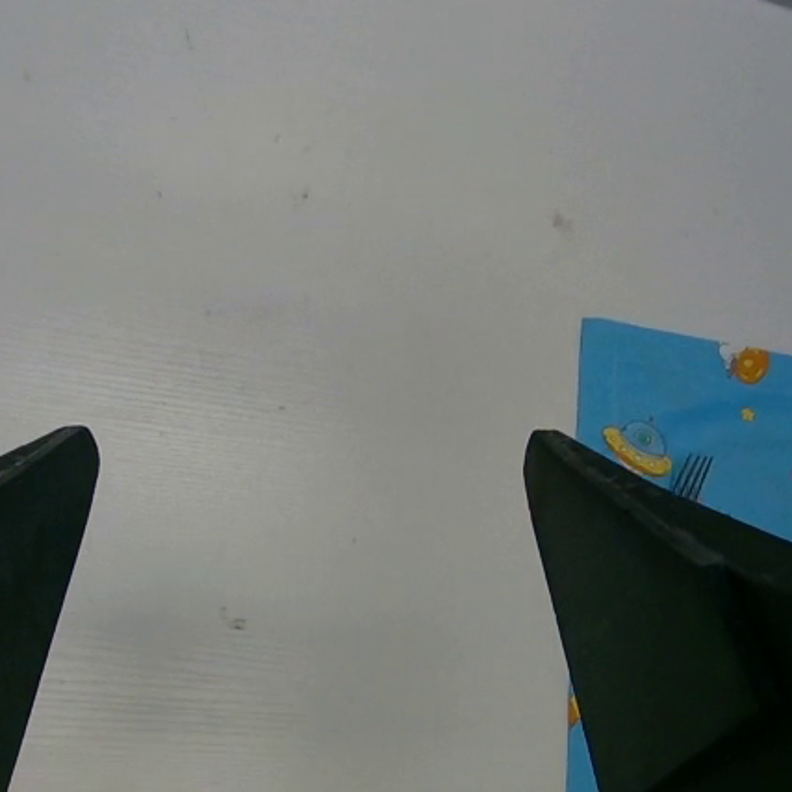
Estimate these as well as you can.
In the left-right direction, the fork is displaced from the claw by 254 mm right.
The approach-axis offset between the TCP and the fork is 178 mm.
